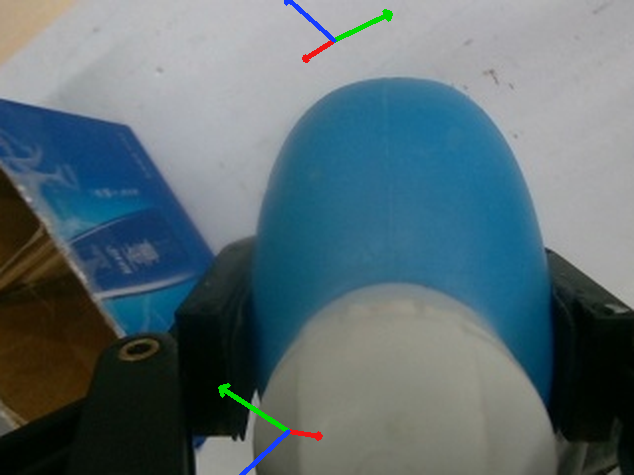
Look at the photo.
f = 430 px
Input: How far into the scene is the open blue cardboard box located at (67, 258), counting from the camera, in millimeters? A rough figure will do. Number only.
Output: 246
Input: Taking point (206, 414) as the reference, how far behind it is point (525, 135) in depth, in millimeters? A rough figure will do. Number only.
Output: 282
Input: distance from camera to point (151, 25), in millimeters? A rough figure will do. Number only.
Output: 390
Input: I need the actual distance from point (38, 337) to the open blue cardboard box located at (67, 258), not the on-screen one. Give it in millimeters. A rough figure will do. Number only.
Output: 110
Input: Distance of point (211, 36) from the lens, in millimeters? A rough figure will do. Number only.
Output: 384
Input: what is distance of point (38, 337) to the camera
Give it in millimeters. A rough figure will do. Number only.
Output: 316
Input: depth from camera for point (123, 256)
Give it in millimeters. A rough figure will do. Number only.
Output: 289
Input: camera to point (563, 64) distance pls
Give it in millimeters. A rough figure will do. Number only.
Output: 345
